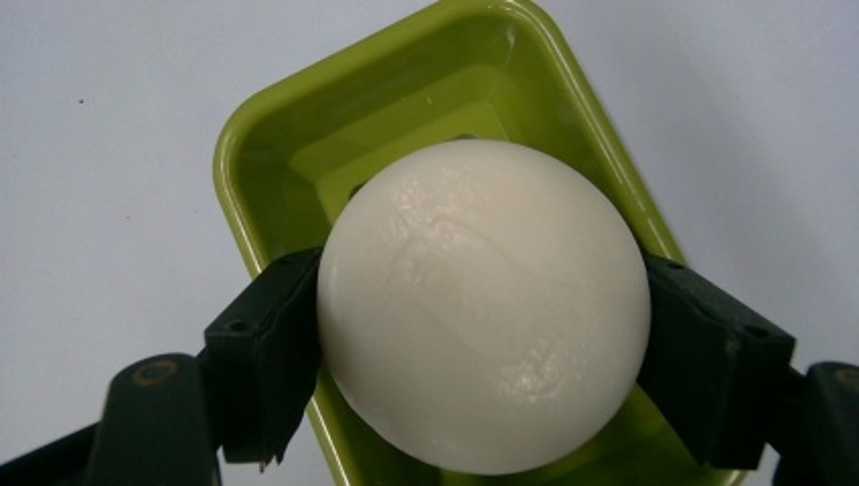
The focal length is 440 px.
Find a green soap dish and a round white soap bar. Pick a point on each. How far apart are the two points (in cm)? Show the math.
Green soap dish: at (466, 71), depth ~ 12.2 cm
Round white soap bar: at (485, 296), depth ~ 6.7 cm
Offset in the image plane ~ 5.6 cm
Depth offset = 12.2 - 6.7 = 5.5 cm
Total distance = sqrt(offset in the image plane**2 + depth offset**2) = sqrt(5.6**2 + 5.5**2) = 7.8 cm
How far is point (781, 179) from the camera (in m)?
0.13
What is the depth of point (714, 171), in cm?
13.0
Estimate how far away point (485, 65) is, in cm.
12.0
